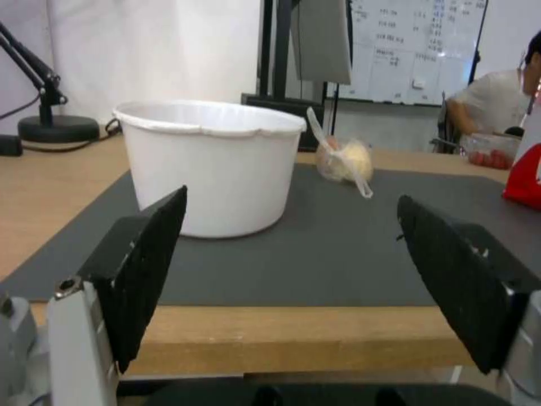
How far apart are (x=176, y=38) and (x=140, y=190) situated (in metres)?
0.563

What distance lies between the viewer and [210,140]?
0.248 metres

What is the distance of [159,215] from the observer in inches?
3.99

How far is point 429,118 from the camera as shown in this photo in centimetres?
325.9

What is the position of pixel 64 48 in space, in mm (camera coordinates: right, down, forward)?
(-549, -312, 723)

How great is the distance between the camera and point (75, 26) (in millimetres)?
714

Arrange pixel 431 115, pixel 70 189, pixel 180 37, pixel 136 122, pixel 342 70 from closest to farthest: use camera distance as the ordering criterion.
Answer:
pixel 136 122 < pixel 70 189 < pixel 180 37 < pixel 342 70 < pixel 431 115

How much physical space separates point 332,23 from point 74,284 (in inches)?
74.06

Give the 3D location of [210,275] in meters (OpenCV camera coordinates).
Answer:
(-0.054, 0.049, 0.250)

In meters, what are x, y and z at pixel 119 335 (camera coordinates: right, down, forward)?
(-0.045, 0.029, 0.081)

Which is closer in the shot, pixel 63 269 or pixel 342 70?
pixel 63 269

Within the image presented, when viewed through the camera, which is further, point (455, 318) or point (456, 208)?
point (456, 208)

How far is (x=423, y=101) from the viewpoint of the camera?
9.936ft

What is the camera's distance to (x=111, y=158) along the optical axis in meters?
0.512

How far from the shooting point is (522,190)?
0.495 metres

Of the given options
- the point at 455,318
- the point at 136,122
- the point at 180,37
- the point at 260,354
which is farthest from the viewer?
the point at 180,37

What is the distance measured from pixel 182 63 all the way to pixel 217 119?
39.7cm

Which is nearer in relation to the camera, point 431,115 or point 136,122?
point 136,122

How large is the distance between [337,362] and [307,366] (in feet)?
0.079

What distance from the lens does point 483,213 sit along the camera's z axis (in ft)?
1.448

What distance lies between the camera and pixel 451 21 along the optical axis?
2.825 meters

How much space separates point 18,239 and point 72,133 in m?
0.372

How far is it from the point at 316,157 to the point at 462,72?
3.382 m
